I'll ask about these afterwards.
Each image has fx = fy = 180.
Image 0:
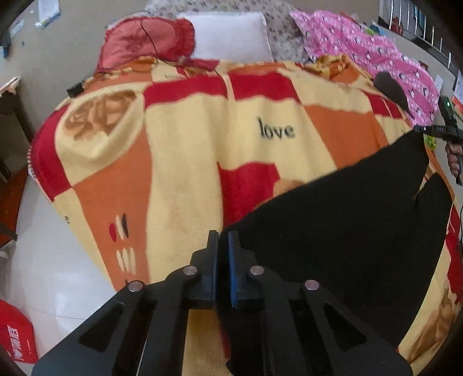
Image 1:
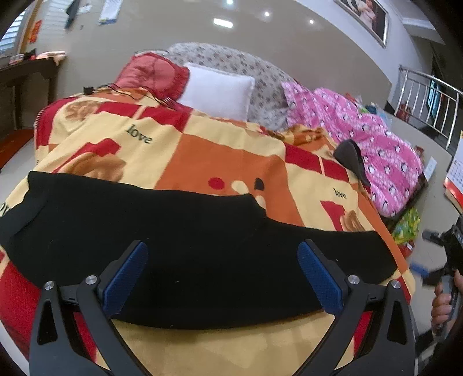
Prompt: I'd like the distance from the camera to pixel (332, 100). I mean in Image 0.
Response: about 9.9 inches

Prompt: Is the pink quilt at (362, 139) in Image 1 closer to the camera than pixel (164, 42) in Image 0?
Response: nope

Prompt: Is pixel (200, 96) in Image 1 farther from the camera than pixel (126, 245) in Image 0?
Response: yep

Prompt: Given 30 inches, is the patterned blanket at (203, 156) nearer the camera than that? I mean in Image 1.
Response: yep

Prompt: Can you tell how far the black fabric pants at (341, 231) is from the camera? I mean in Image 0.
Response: about 4.9 inches

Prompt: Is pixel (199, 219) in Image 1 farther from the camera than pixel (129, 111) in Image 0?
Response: nope

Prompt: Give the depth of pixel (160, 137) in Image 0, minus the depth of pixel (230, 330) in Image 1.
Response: 2.5 inches

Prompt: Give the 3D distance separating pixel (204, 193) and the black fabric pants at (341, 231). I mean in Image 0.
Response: about 4.9 inches

